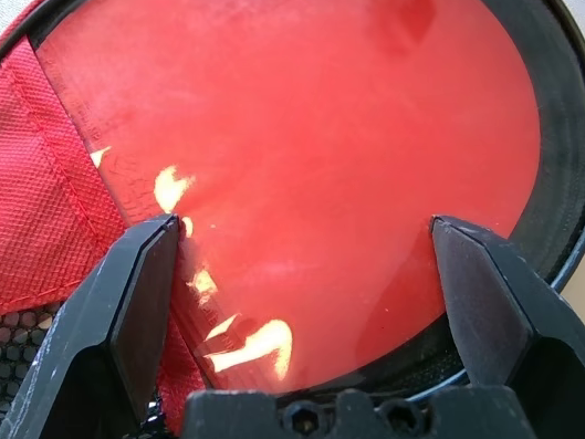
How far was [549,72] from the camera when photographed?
0.478 feet

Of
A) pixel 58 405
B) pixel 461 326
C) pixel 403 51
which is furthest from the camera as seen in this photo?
pixel 403 51

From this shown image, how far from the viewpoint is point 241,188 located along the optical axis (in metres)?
0.124

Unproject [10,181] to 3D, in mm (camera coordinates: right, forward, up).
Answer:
(-77, 114, 10)

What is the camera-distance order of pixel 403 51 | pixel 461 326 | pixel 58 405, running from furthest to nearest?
pixel 403 51, pixel 461 326, pixel 58 405

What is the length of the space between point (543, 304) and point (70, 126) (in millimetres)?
127

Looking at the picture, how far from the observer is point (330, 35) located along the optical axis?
0.469 feet

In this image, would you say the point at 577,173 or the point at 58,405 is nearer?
the point at 58,405

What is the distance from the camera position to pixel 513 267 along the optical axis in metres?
0.091

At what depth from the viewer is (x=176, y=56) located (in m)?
0.136

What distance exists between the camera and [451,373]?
0.373 feet

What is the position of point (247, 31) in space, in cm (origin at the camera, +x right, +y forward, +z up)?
(-1.5, 14.1, 6.2)

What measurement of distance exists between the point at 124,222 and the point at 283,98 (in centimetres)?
6.0

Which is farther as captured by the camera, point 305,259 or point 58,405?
point 305,259

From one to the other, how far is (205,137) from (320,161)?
3.5cm

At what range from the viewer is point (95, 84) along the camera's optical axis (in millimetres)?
131

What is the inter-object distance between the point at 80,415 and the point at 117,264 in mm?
30

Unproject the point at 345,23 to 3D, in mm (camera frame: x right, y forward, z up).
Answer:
(18, 146, 66)

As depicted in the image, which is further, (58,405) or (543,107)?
(543,107)

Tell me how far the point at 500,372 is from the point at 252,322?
5.8cm

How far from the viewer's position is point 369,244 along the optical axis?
0.122 m

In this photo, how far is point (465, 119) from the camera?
13.7 cm
